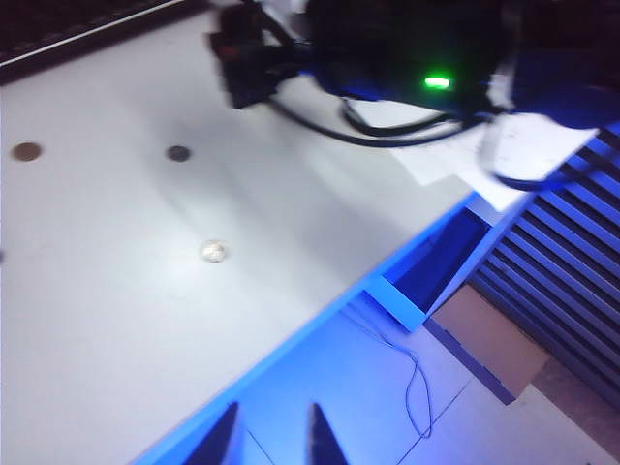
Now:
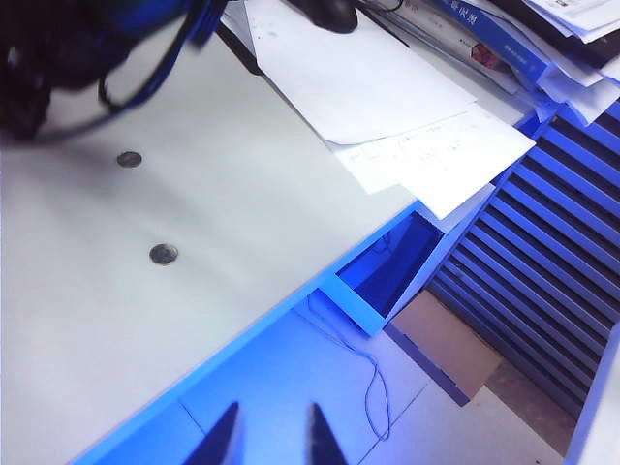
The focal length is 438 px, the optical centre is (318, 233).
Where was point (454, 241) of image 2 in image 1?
[499, 234]
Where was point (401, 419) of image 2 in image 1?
[443, 417]
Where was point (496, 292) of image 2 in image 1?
[544, 286]
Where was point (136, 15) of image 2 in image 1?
moved
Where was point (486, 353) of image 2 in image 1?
[533, 350]
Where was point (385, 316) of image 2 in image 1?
[425, 311]
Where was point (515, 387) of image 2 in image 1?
[564, 386]
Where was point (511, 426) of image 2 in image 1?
[560, 426]
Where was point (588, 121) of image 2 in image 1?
out of view
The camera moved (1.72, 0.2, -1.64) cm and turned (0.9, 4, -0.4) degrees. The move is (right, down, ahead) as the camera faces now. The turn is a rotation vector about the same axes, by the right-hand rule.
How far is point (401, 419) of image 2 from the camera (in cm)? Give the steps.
Match in image 1: (443, 417)
Lens distortion: small
With the camera's turn undone = (443, 417) rotated by (-0.9, -4, 0.4) degrees = (410, 423)
Shift in x = 410 - 401 = 9 px, too small to triangulate
Estimated depth ≈ 105.9 cm
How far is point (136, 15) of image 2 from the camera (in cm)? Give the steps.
Match in image 1: it moved, so can't triangulate
Estimated depth ≈ 23.2 cm
